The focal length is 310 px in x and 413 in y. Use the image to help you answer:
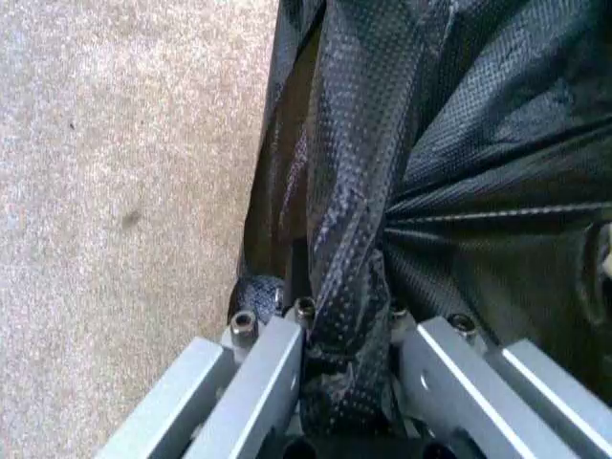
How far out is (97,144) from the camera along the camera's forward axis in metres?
0.327

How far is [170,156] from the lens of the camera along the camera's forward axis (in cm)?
33.8

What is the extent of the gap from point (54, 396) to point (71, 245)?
106 millimetres

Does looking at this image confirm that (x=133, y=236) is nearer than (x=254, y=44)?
Yes

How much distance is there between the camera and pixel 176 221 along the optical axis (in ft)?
1.069

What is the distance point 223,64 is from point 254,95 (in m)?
0.047

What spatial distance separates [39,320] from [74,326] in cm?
3.0

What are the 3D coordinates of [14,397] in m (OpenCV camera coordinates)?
(-0.258, 0.108, 0.271)

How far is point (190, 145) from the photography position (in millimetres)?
344

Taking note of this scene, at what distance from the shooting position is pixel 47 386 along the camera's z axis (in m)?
0.277

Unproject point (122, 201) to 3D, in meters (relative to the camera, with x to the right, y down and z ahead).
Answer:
(-0.191, -0.026, 0.320)

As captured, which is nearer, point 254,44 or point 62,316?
point 62,316

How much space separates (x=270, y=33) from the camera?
38.5 centimetres

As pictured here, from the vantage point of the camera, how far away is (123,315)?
0.986 ft

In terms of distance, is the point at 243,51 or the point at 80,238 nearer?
the point at 80,238

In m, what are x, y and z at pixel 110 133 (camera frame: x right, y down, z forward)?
(-0.212, -0.082, 0.332)

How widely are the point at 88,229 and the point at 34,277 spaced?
5.6 centimetres

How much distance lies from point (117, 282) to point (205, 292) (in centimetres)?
8.6

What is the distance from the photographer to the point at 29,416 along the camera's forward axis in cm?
27.0

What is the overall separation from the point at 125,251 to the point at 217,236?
0.092 meters

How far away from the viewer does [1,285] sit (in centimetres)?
28.6
